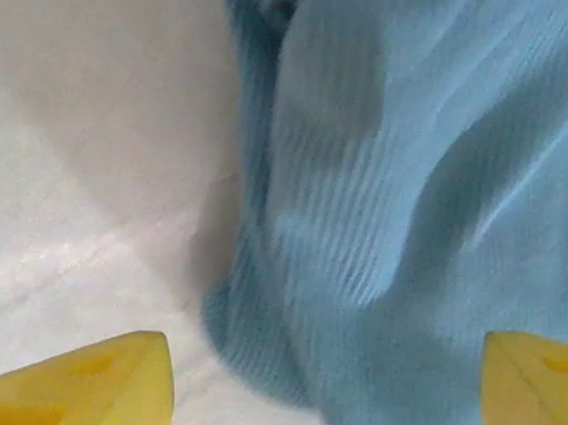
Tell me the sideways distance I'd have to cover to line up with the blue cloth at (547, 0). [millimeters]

39 millimeters right

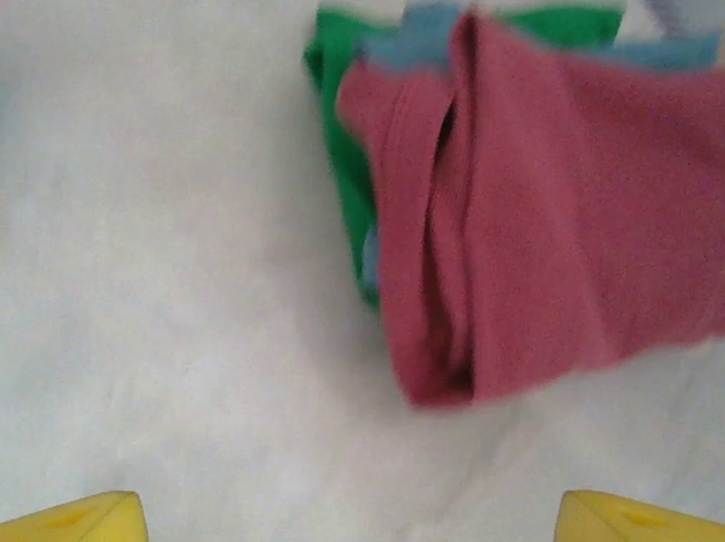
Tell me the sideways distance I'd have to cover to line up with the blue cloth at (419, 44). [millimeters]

32 millimeters right

